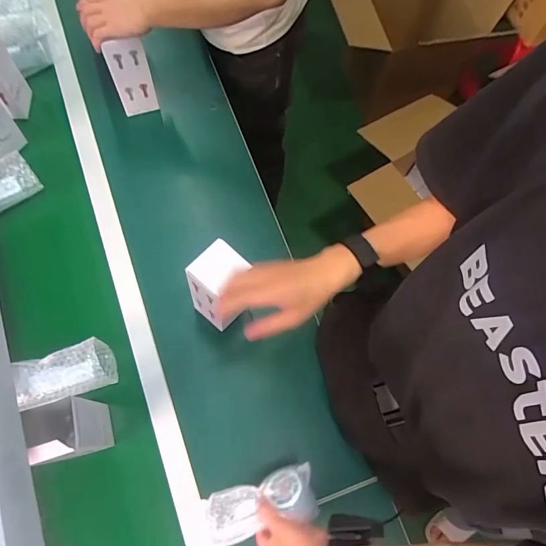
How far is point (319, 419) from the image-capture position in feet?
2.410

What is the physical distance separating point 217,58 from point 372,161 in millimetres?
1138

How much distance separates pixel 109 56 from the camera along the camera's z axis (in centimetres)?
72.3

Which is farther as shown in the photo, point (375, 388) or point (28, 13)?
point (28, 13)

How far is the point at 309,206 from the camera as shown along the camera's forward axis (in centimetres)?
193.4

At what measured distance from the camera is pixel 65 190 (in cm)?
78.4

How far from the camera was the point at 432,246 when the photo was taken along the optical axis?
471mm

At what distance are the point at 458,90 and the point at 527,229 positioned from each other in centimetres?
184.4

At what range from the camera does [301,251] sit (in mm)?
2013

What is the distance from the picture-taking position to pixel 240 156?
990 mm

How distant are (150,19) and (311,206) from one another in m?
1.329

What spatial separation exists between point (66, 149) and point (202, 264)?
19.42 inches

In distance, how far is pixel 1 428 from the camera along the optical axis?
0.230 meters

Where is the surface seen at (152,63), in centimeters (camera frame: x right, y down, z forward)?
(-28.9, -49.2, 97.3)

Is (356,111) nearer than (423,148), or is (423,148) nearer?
(423,148)

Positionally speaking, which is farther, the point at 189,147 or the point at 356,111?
the point at 356,111

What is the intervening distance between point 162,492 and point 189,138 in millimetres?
761

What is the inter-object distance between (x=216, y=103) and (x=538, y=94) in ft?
2.301

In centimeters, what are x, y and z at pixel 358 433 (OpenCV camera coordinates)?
(12.4, 23.4, 52.8)

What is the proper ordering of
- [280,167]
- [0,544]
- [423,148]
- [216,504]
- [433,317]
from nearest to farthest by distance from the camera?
1. [0,544]
2. [433,317]
3. [423,148]
4. [216,504]
5. [280,167]

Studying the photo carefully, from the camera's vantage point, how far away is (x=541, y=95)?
28.0cm

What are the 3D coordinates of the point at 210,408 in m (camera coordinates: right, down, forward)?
(-0.127, 0.277, 0.739)

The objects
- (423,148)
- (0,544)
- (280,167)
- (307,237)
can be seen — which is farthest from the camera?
(307,237)
